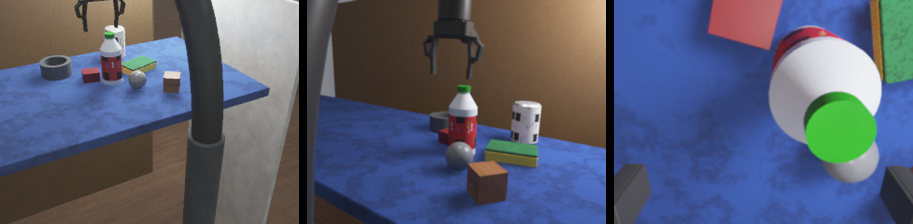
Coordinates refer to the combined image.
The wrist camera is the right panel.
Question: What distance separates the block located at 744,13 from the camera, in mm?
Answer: It's 218 mm away.

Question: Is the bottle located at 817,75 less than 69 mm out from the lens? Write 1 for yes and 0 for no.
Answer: 0

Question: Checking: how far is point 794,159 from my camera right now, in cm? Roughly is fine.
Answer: I'd say 30 cm.

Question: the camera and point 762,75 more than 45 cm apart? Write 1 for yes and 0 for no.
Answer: 0

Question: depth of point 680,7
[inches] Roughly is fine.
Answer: Around 10 in.

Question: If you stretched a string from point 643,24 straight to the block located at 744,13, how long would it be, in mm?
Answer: Approximately 109 mm.

